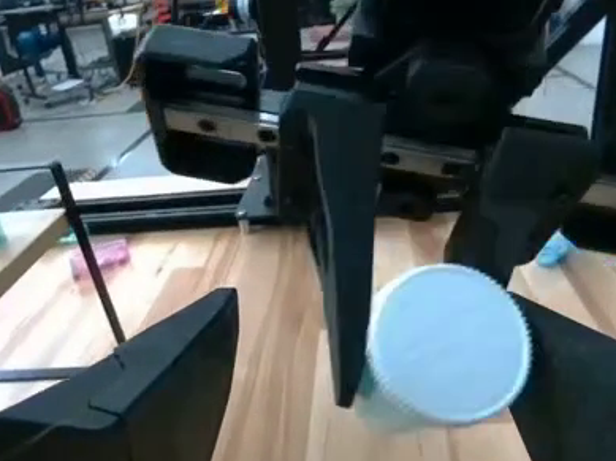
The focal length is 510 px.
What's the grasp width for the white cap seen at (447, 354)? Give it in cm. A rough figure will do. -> It measures about 3 cm.
